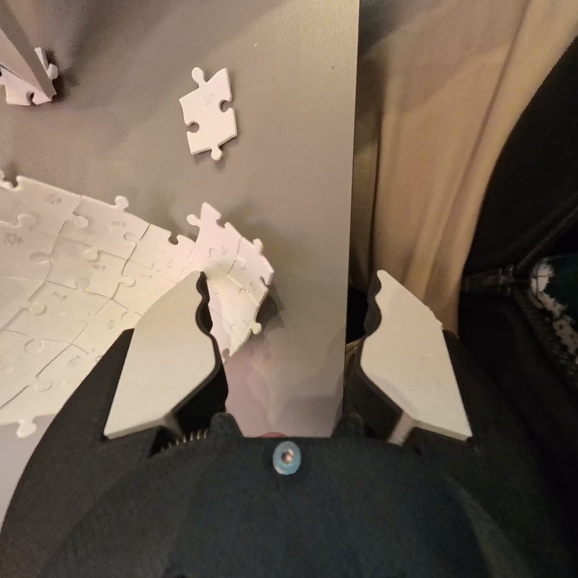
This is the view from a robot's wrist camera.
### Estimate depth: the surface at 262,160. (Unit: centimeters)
12

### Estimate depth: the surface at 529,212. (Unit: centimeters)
10

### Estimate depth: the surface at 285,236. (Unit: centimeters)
13

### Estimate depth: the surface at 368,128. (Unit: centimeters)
15

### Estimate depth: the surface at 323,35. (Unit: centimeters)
11

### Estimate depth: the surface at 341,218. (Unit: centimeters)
13

